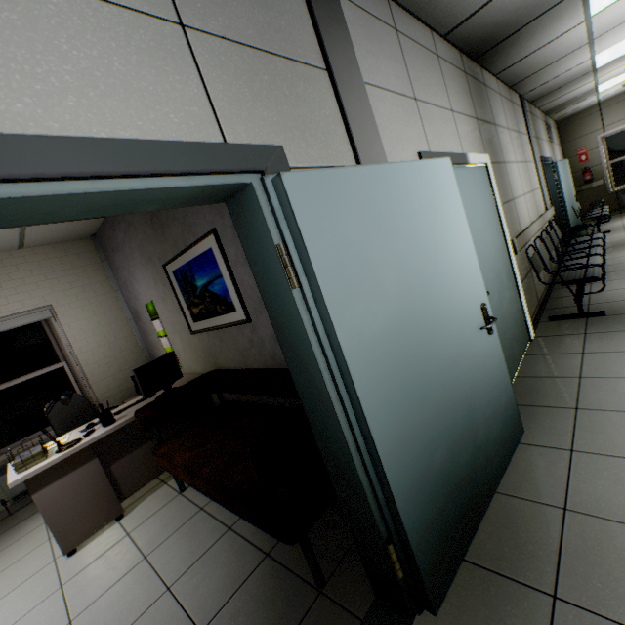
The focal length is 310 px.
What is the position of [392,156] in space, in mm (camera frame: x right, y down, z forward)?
(498, -975, 1956)

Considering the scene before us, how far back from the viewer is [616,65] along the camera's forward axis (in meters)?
5.95

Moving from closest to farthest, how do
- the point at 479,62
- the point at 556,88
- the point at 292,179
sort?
the point at 292,179, the point at 479,62, the point at 556,88

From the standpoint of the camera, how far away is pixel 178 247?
3.32 metres

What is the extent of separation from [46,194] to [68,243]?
5258 millimetres

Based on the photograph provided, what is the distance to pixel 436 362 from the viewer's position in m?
1.65

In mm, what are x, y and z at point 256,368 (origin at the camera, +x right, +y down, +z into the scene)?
(-535, 535, 2977)

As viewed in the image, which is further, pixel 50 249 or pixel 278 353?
pixel 50 249

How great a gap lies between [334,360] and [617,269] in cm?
615

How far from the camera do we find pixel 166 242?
3459mm

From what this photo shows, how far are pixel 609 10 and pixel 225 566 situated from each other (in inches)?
266

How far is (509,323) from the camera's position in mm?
3174

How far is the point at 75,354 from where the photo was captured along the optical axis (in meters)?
4.71

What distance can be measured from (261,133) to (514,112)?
579 cm

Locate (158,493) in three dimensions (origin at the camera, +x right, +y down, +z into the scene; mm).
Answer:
(-1617, 1904, 3285)

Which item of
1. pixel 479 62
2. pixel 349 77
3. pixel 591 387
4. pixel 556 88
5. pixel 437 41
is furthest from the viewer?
pixel 556 88

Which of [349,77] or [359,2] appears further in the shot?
[359,2]

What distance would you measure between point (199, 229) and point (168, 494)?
2.70m

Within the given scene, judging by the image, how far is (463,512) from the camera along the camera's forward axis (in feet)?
5.45

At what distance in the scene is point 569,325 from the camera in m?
3.72

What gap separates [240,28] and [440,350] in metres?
1.71

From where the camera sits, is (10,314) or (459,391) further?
(10,314)

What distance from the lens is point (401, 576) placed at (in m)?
1.39
